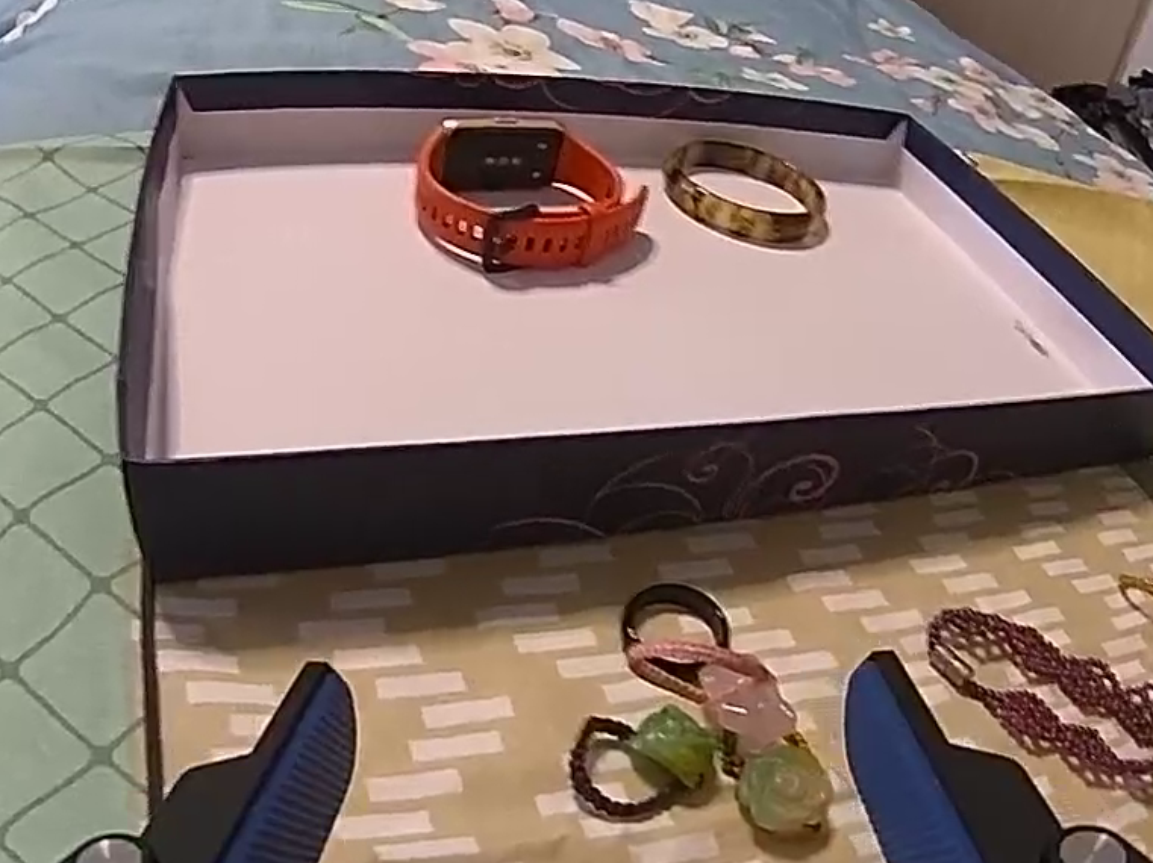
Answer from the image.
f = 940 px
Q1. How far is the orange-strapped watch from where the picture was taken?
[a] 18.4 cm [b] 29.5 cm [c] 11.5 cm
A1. [b]

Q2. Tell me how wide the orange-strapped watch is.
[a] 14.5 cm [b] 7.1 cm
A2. [b]

